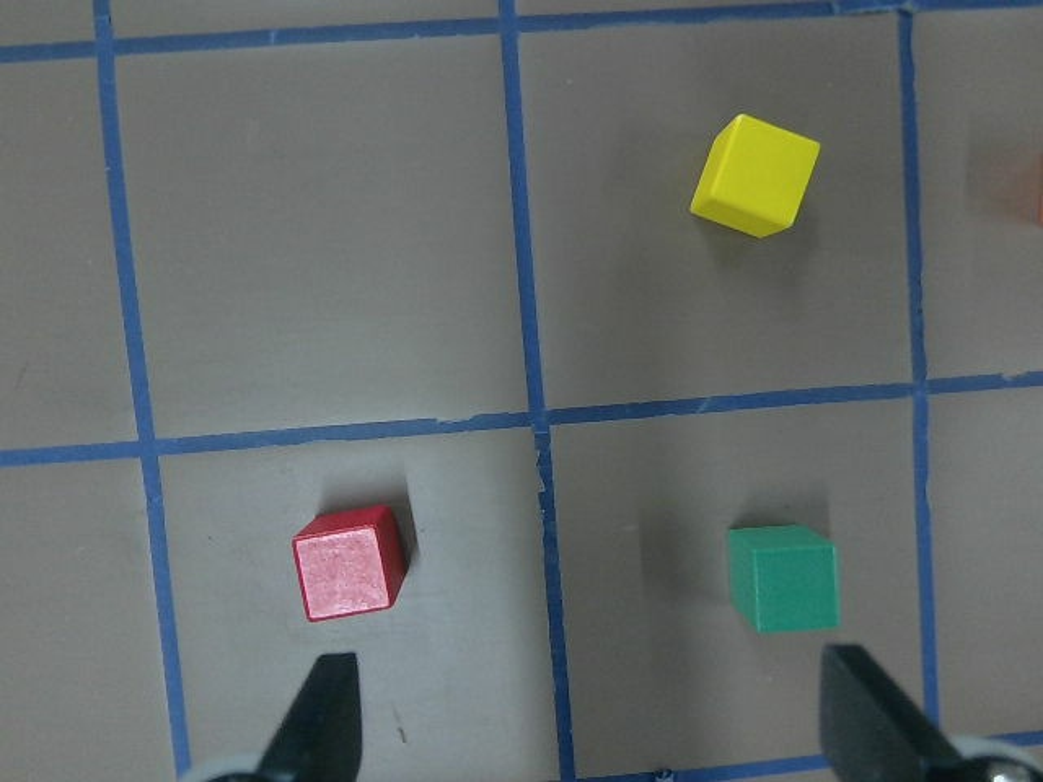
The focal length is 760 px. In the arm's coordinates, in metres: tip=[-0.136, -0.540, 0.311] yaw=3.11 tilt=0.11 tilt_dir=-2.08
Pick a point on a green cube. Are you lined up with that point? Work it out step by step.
Green cube: at (784, 566)
Where the gripper would land: (524, 479)
Offset right in the picture ≈ 0.146 m
Offset up in the picture ≈ -0.046 m
Picture right, in the arm's axes = (cos(yaw), sin(yaw)) = (cos(3.11), sin(3.11)) = (-1.000, 0.032)
Picture up, in the arm's axes = (-sin(yaw), cos(yaw)) = (-0.032, -1.000)
Move = offset right · picture right + offset up · picture up = 0.146 · (-1.000, 0.032) + (-0.046) · (-0.032, -1.000) = (-0.145, 0.051) m
Target = tip + move = (-0.136, -0.540) + (-0.145, 0.051) = (-0.281, -0.489) m
Distance to move = √((-0.145)² + 0.051²) = 0.154 m
Lined up (within 0.02 m)? 0.154 ≥ 0.02, so no
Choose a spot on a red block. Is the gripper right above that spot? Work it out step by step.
Red block: at (349, 557)
Where the gripper would land: (524, 479)
Offset right in the picture ≈ -0.099 m
Offset up in the picture ≈ -0.035 m
Picture right, in the arm's axes = (cos(yaw), sin(yaw)) = (cos(3.11), sin(3.11)) = (-1.000, 0.032)
Picture up, in the arm's axes = (-sin(yaw), cos(yaw)) = (-0.032, -1.000)
Move = offset right · picture right + offset up · picture up = -0.099 · (-1.000, 0.032) + (-0.035) · (-0.032, -1.000) = (0.100, 0.032) m
Target = tip + move = (-0.136, -0.540) + (0.100, 0.032) = (-0.036, -0.508) m
Distance to move = √(0.100² + 0.032²) = 0.105 m
Lined up (within 0.02 m)? 0.105 ≥ 0.02, so no
